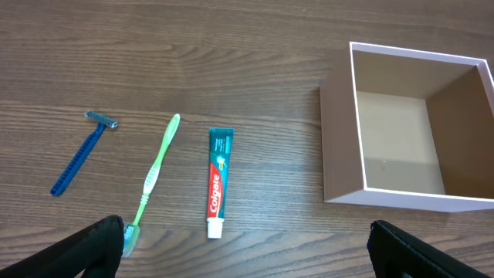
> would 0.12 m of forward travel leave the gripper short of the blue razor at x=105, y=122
Yep
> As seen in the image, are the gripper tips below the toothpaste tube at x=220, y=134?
Yep
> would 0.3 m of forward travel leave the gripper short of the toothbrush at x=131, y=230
Nope
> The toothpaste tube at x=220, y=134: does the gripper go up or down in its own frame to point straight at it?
Down
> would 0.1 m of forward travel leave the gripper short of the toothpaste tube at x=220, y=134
Yep
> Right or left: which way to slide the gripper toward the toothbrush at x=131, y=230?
Left
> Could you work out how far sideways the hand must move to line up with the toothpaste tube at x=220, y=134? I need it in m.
0.04 m to the left
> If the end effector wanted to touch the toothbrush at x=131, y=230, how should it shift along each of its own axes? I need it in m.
0.14 m to the left; 0.16 m down; 0.15 m forward
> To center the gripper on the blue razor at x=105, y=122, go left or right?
Left
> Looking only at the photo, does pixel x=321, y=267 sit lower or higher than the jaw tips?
Lower
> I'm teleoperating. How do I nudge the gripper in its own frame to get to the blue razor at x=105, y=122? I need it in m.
0.19 m to the left; 0.05 m down; 0.24 m forward
